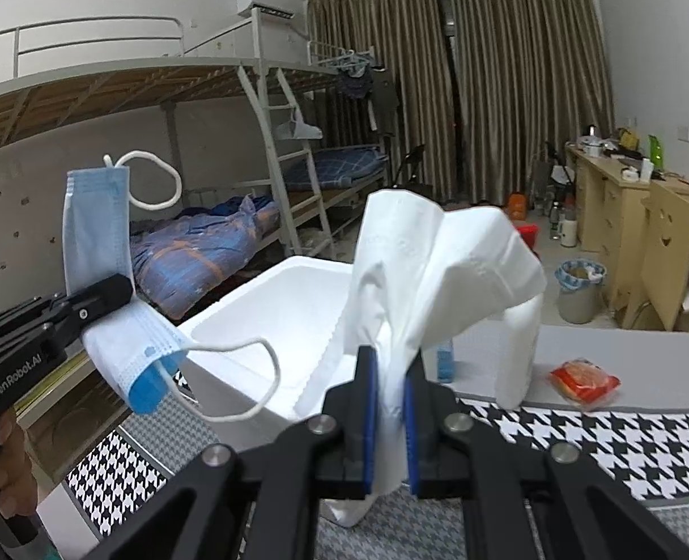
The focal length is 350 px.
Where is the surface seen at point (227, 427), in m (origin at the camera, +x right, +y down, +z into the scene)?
(-0.105, 0.128, 0.272)

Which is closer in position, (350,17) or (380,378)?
(380,378)

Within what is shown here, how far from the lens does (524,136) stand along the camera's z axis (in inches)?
119.35

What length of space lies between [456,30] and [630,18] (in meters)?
1.84

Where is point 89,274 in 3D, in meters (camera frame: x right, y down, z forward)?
(-0.147, -0.001, 0.160)

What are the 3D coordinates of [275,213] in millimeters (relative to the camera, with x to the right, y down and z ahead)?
(-420, -393, 2047)

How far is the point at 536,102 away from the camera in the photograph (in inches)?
110.19

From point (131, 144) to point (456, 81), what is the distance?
322.6cm

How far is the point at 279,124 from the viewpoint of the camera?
201.4 cm

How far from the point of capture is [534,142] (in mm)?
2993

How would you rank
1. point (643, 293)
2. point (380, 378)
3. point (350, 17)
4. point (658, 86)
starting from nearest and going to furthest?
point (380, 378), point (643, 293), point (658, 86), point (350, 17)

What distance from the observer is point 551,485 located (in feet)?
0.18

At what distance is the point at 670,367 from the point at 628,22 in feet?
10.18

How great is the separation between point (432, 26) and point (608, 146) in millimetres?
2223

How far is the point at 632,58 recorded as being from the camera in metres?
1.63

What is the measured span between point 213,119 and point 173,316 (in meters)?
2.06

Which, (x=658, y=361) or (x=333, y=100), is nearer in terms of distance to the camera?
(x=658, y=361)

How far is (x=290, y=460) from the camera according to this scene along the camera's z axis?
0.07 metres

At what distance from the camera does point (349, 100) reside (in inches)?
143.94

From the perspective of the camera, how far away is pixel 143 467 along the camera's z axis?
1.050 feet

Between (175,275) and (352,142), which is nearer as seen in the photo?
(175,275)

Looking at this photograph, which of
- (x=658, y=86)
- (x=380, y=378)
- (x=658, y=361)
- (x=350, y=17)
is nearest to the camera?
(x=380, y=378)

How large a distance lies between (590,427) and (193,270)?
4.670ft
